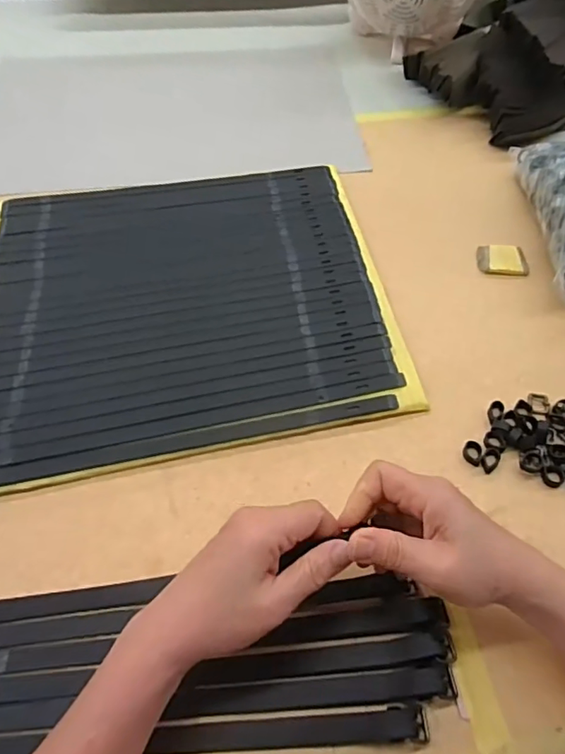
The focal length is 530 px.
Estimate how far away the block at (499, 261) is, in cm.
62.9
